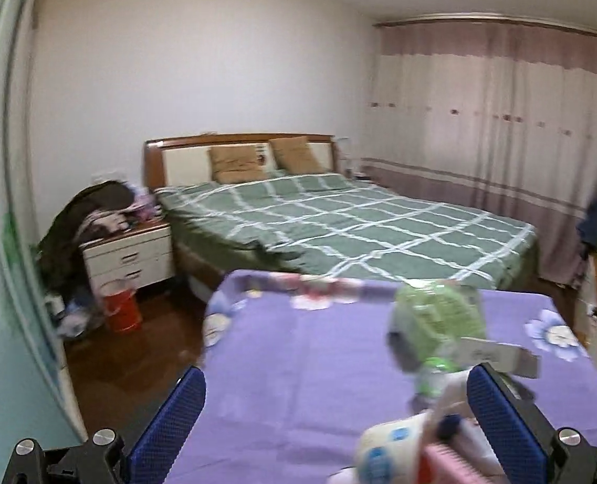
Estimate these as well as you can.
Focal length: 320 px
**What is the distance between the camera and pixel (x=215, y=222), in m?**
~1.708 m.

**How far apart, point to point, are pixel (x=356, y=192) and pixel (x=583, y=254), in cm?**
~199.3 cm.

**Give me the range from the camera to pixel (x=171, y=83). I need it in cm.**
~209.5 cm.

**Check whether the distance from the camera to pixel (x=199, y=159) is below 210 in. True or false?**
True.

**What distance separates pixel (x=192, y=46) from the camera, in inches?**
~82.9 in.

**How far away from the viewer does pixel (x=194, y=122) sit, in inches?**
~90.9 in.

